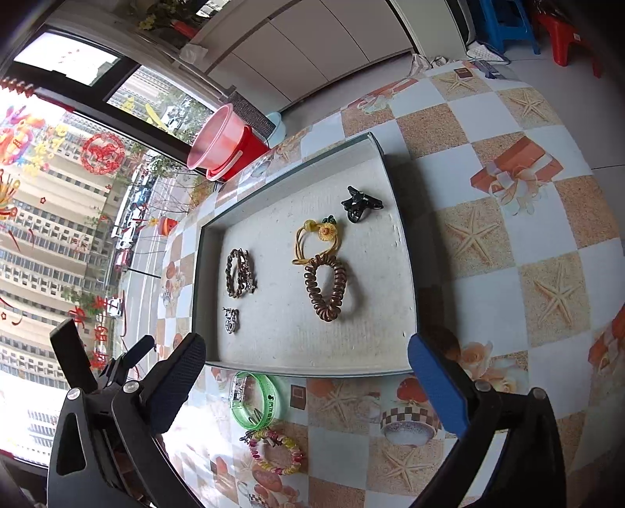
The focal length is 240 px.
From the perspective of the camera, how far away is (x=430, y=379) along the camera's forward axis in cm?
8.1

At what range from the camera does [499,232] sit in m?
0.142

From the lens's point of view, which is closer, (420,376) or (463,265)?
(420,376)

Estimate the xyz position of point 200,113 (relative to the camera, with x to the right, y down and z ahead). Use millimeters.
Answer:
(-708, -1027, 1251)

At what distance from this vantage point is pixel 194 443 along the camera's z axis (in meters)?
0.309

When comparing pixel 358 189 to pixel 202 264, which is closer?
pixel 358 189

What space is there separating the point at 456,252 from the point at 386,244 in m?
0.062

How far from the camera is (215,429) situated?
0.281m

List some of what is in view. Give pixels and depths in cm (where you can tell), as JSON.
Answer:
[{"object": "grey tray", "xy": [406, 281]}, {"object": "heart pendant", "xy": [230, 321], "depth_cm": 29.4}, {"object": "red bucket", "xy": [230, 145], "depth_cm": 96.7}, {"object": "multicoloured bracelet", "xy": [277, 449]}, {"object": "braided brown band", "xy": [234, 274]}, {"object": "yellow flower tie", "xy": [318, 240]}]

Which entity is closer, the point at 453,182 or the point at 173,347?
the point at 453,182

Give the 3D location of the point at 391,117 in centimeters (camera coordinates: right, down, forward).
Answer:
(9.7, -17.0, 22.3)

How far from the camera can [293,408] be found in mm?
217

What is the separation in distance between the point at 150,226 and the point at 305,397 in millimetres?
1161

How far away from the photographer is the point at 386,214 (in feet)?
0.679

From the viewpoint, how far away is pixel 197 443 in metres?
0.304

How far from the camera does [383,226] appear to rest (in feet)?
0.675

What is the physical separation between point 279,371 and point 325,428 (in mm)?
73

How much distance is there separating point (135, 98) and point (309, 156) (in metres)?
1.394
